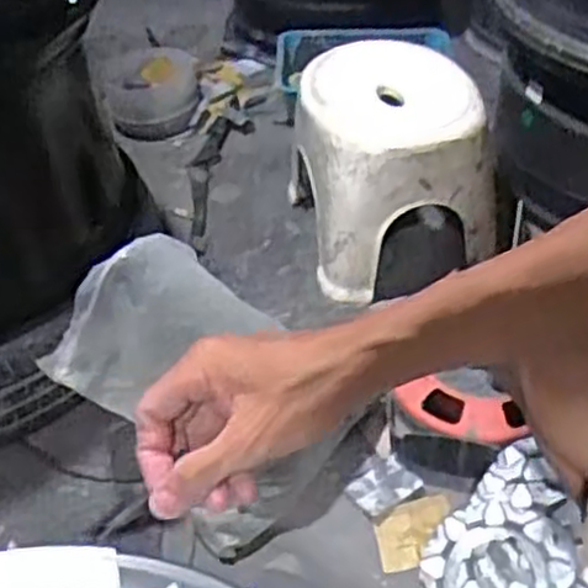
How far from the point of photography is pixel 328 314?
1.112 m

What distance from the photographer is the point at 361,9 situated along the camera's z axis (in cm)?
151.8

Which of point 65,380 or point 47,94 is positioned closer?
point 65,380

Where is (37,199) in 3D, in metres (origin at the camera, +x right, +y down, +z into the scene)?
(-0.287, -0.107, 1.013)

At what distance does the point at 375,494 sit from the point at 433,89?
0.509 m

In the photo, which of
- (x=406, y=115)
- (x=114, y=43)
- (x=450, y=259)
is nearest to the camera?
(x=406, y=115)

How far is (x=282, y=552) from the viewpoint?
861mm

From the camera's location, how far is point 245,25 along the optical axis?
1493 mm

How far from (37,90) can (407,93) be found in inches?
17.20

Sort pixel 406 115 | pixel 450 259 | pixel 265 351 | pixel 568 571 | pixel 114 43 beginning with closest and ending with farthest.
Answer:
pixel 265 351 → pixel 568 571 → pixel 406 115 → pixel 450 259 → pixel 114 43

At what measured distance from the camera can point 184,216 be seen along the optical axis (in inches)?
48.09

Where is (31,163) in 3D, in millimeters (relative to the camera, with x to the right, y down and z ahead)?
(-288, -145, 996)

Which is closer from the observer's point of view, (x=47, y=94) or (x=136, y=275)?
(x=136, y=275)

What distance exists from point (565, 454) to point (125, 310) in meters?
0.417

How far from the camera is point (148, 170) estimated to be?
1286 millimetres

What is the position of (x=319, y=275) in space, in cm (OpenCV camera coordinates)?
(3.5, -2.4, 112.9)

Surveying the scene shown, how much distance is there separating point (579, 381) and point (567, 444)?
0.054m

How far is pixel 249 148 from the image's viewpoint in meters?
1.373

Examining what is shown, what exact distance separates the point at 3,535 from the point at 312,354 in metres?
0.569

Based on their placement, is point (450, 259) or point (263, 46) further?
point (263, 46)

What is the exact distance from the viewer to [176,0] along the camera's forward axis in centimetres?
162.7

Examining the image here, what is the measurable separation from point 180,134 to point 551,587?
88.0cm

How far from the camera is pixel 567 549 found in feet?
2.536
